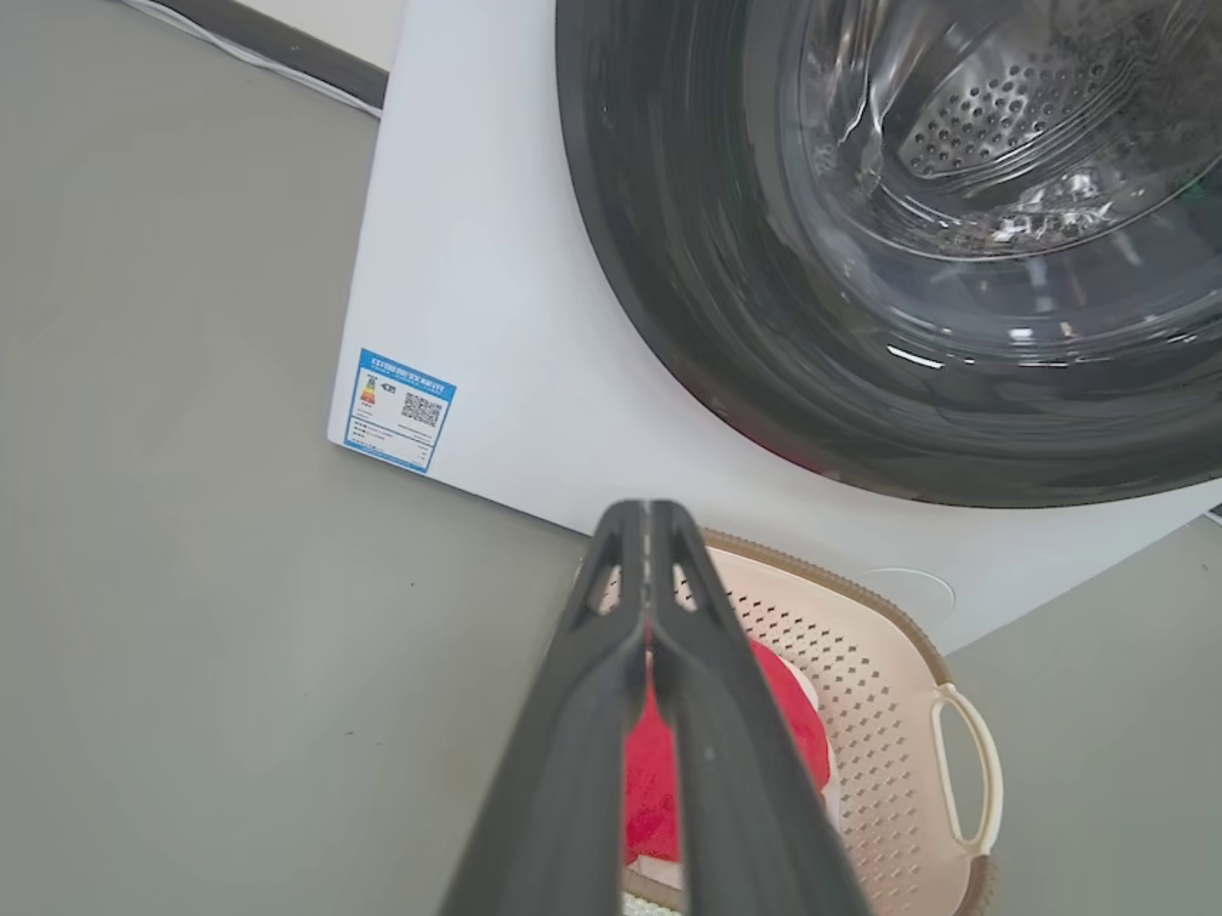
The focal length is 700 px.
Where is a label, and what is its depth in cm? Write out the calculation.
Location: (402, 397)
Edge pixels: (353, 396), (440, 428)
Apparent size = sqrt((440 - 353)^2 + (428 - 396)^2) = 93 px
Real size ≈ 6.5 cm
Depth = focal length * real size / apparent size = 700 * 6.5 / 93 = 48.9 cm
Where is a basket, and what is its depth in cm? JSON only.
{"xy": [839, 633], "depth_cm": 51.4}
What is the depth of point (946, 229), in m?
0.38
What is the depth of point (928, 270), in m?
0.39
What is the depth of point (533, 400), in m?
0.49
